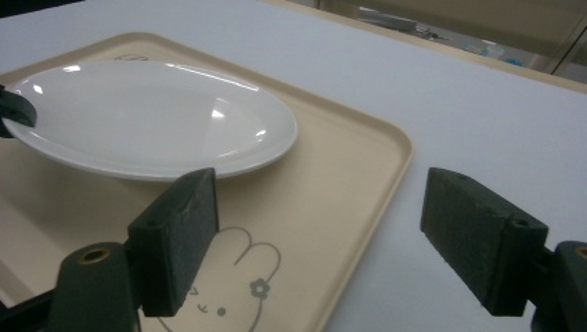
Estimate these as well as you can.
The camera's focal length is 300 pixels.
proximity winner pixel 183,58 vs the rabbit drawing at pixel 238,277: the rabbit drawing at pixel 238,277
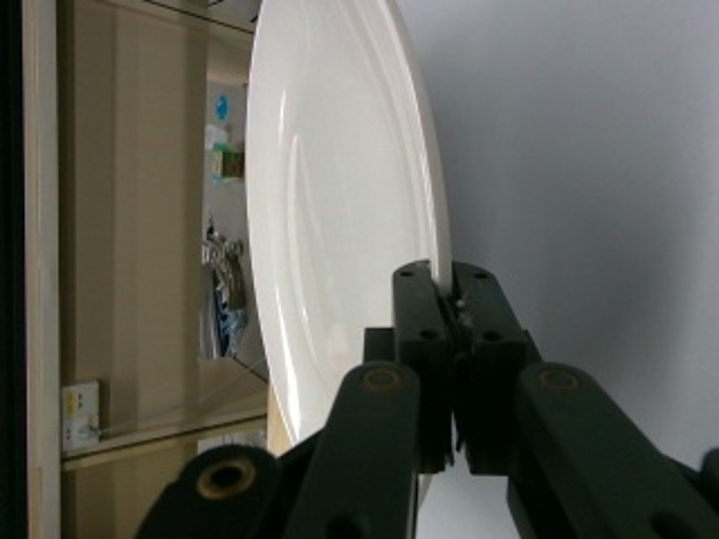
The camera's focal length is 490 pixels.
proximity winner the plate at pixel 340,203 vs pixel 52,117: the plate at pixel 340,203
